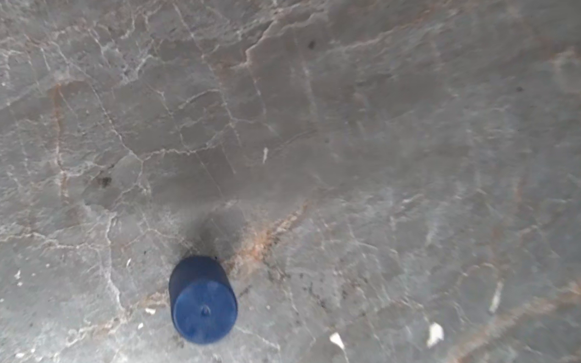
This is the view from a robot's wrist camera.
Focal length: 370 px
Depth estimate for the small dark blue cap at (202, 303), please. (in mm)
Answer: Relative to the camera, the small dark blue cap at (202, 303) sits at a depth of 130 millimetres.
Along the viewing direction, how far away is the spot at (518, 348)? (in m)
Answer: The camera is separated from the spot at (518, 348) by 0.209 metres.
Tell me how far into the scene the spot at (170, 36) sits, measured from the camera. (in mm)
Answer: Measured from the camera, the spot at (170, 36) is 142 millimetres away.
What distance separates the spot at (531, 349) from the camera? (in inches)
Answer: The spot at (531, 349) appears at a camera distance of 8.3 inches.
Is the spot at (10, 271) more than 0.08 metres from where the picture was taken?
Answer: yes
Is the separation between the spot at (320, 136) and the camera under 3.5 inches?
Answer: no
